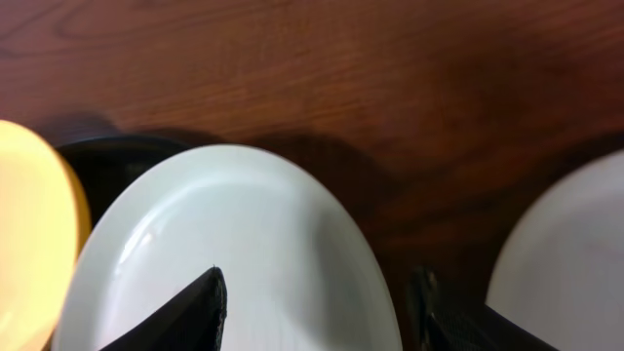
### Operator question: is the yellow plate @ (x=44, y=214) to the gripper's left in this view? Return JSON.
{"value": true}

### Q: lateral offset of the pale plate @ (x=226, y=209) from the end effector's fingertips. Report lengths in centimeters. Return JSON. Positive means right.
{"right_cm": -4.4}

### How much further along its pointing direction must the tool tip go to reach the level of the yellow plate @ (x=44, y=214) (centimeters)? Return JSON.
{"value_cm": 10.5}

